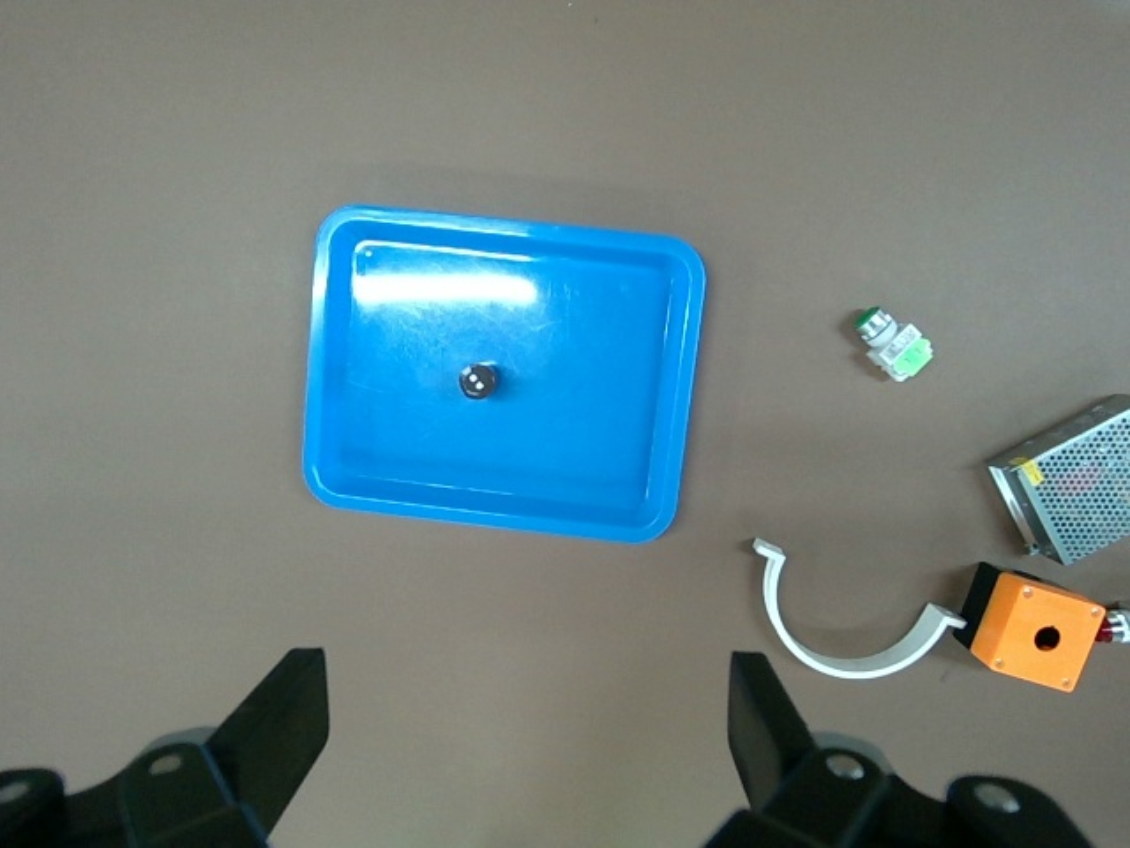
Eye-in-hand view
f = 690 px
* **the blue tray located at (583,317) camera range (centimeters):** 60.8
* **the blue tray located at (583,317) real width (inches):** 13.1
